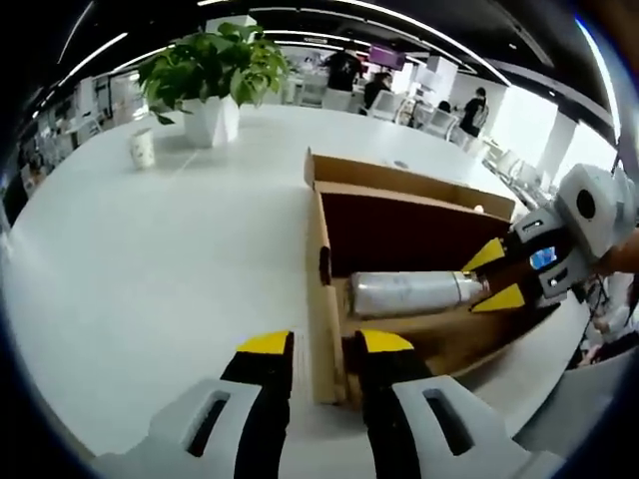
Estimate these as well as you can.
[request] Along the viewing direction, how far away is the white counter located at 150,259 (meters)? Just the number.
[reply] 0.189
[request] Which is at less depth: pixel 405,172 or pixel 469,115?
[reply] pixel 405,172
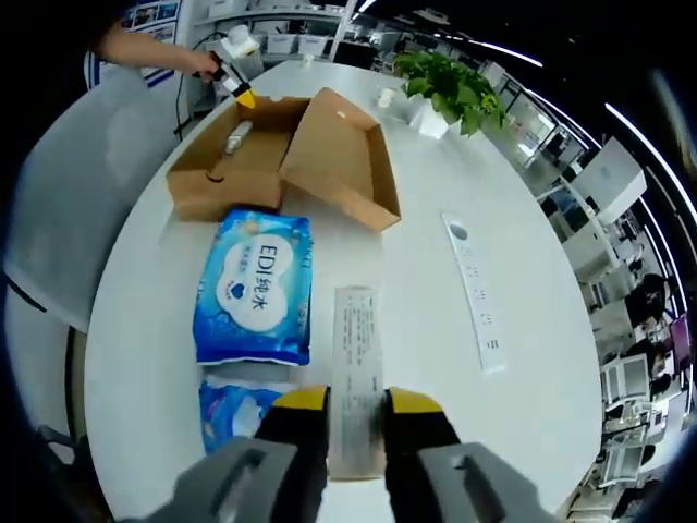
[request] Along the viewing direction, how far away is the paper strip located at 357,371 (meters)? Just the number.
[reply] 0.110
[request] Which is at less depth: pixel 387,404 or pixel 548,216?
[reply] pixel 387,404
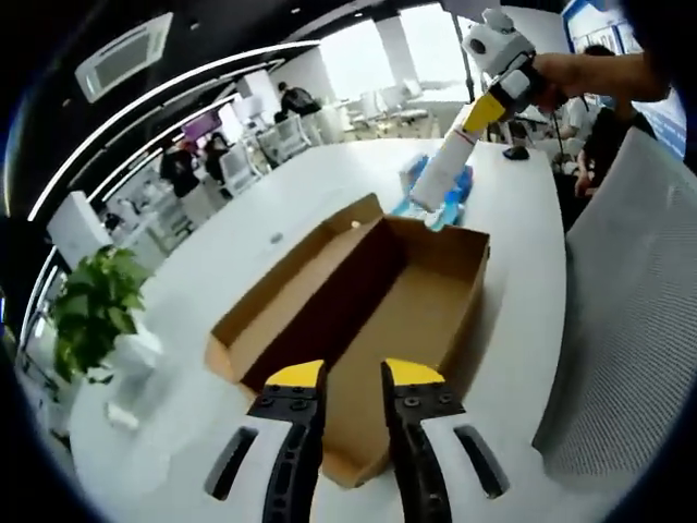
[request] Along the viewing direction, how far away is pixel 414,88 (meters)? Just the number.
[reply] 3.301
[request] Which is at less depth: the shoe box located at 359,316 or pixel 456,126?
[reply] pixel 456,126
